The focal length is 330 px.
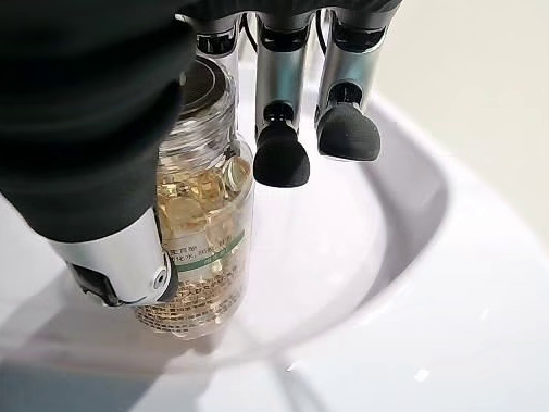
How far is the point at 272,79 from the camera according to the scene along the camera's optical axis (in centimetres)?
11.7

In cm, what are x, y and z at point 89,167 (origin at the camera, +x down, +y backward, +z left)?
(-0.6, -5.3, 3.0)

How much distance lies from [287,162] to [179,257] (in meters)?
0.05

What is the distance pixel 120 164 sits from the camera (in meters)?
0.06

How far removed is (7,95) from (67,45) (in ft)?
0.04

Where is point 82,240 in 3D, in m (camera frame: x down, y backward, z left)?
(0.007, -0.066, 0.040)

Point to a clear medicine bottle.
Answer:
(199, 226)

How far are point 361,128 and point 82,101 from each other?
8.8 cm

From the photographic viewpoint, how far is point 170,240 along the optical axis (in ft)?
0.34

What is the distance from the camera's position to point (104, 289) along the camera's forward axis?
7.8 centimetres

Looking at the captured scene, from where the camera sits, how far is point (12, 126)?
0.149 feet

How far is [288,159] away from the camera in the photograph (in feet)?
0.39

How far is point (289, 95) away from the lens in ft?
0.40

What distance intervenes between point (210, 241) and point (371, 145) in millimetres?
63

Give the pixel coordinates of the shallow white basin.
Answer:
(378, 231)

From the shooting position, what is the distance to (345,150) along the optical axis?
11.4 cm
